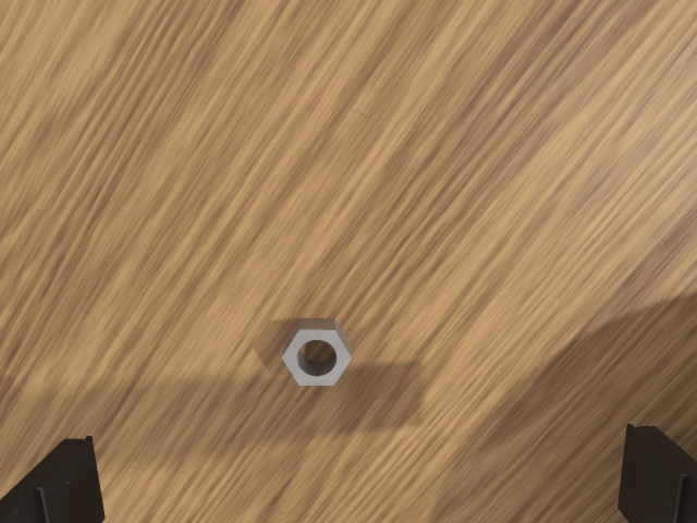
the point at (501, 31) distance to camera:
0.11 meters
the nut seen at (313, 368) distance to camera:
0.12 meters
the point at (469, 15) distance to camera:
0.11 meters
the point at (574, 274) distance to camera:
0.12 meters
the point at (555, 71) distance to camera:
0.11 meters
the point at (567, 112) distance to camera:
0.11 meters
